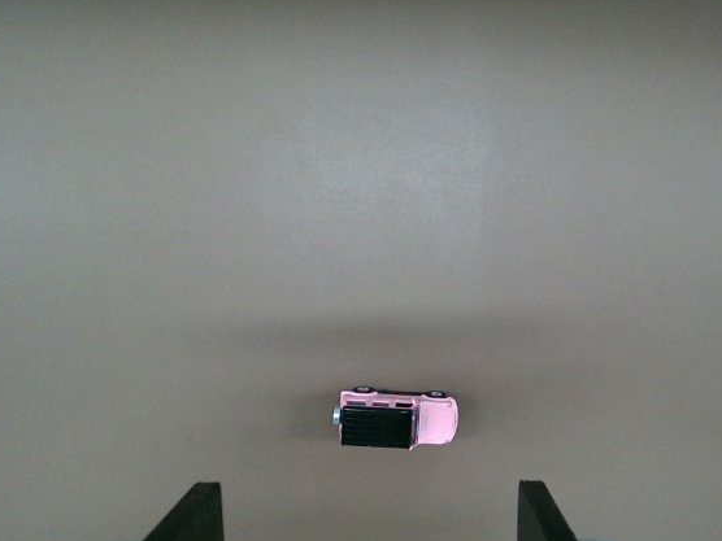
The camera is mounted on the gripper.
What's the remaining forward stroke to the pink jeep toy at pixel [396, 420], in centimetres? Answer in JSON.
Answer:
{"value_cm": 32.9}
